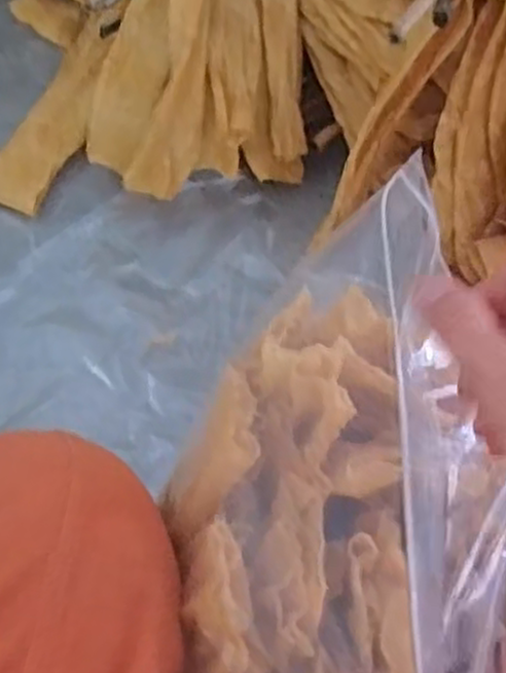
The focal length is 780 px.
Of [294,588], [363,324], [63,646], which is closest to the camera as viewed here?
[63,646]

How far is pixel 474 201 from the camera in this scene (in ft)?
2.67

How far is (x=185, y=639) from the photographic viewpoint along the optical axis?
37.2 cm

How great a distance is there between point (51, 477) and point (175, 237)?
57.4cm

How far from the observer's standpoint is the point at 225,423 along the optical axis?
38.3 centimetres

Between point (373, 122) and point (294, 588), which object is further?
point (373, 122)

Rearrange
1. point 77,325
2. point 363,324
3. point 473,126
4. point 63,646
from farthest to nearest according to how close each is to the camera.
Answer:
point 77,325 → point 473,126 → point 363,324 → point 63,646

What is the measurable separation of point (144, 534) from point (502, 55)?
540mm

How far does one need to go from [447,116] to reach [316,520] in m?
0.50

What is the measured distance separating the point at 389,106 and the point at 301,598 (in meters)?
0.53

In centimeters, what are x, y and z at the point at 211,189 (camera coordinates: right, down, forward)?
(-5.0, -17.6, 92.9)

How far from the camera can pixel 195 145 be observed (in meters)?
0.86

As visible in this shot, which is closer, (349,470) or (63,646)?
(63,646)

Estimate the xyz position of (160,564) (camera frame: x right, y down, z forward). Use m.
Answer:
(-0.043, 0.105, 0.365)

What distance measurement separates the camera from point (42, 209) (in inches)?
35.37

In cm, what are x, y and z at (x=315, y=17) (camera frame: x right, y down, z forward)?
(6.9, -35.2, 85.9)

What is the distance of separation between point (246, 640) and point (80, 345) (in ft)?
1.72

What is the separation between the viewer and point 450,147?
0.77 meters

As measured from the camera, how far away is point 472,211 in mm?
813

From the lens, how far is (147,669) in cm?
33.3

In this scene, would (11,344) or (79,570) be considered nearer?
(79,570)

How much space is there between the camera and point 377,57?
786 millimetres

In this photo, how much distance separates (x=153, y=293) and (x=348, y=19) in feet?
1.17
